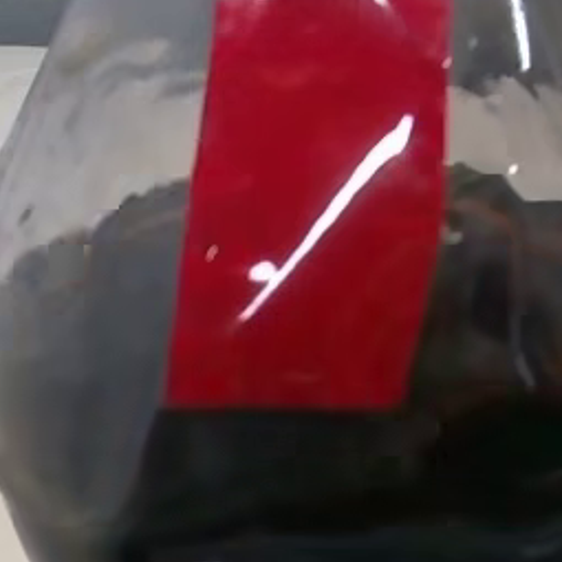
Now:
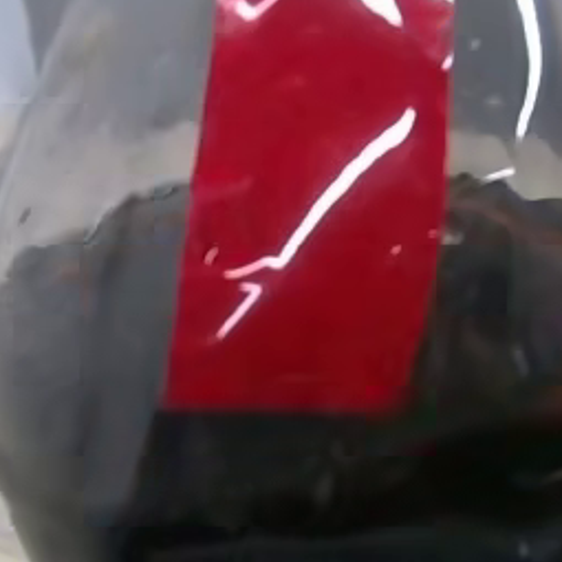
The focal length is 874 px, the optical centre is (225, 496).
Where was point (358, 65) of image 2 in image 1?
on the gripper
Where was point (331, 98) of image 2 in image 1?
on the gripper
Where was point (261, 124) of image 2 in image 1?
on the gripper
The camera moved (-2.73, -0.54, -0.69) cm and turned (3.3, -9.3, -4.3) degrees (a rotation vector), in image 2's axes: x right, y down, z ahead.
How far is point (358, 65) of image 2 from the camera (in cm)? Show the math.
In image 1: it moves with the camera, so can't triangulate
Depth: about 5.4 cm
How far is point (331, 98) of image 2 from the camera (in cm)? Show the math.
In image 1: it moves with the camera, so can't triangulate
Depth: about 5.5 cm
